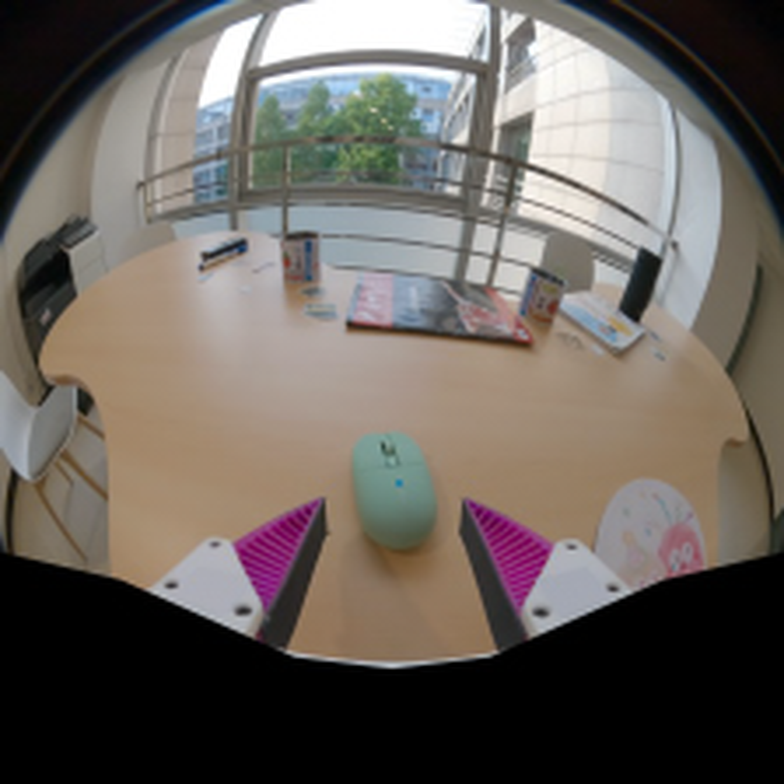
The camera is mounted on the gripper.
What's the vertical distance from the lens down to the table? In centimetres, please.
21.9 centimeters
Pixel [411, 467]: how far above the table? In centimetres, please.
3.8 centimeters
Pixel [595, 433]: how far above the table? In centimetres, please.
0.0 centimeters
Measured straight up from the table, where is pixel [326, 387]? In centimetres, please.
0.0 centimeters
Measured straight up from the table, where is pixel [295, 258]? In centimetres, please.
4.5 centimeters
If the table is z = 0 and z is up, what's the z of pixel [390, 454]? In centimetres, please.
3.6 centimeters
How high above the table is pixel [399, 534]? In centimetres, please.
3.0 centimeters
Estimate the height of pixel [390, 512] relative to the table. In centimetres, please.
3.6 centimeters
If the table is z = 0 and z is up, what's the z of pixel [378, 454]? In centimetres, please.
3.5 centimeters
